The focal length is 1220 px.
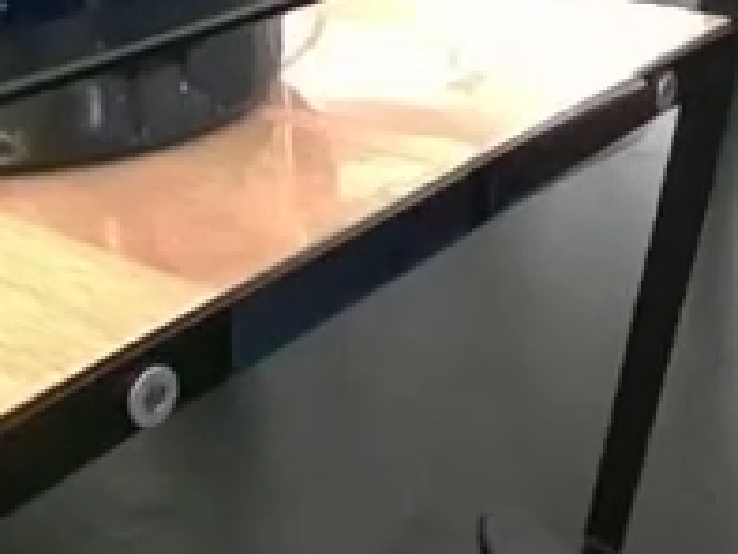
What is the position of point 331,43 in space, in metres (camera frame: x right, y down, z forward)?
(-0.008, -0.046, 0.246)

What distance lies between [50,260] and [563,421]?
10.54 inches

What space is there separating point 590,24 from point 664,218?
5.0 centimetres

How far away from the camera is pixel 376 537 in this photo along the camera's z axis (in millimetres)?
344

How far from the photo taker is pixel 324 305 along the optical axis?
0.16m

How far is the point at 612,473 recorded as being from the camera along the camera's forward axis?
31.4 centimetres

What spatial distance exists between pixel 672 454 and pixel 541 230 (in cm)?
17.2

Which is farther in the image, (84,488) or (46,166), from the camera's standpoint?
(84,488)

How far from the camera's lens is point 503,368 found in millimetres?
427

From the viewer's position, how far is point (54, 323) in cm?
14.0

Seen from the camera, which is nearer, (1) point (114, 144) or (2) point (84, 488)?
(1) point (114, 144)

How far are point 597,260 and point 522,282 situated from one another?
0.04 m

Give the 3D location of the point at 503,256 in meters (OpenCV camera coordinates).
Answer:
(0.056, -0.008, 0.509)

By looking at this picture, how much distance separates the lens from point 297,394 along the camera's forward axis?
1.353ft

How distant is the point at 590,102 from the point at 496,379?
218 mm

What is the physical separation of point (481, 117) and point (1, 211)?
0.08 meters

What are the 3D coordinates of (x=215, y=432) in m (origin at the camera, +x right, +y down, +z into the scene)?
(-0.050, 0.051, 0.394)

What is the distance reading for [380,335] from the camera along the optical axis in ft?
1.48

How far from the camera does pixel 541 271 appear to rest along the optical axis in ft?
1.63

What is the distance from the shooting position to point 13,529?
0.35m
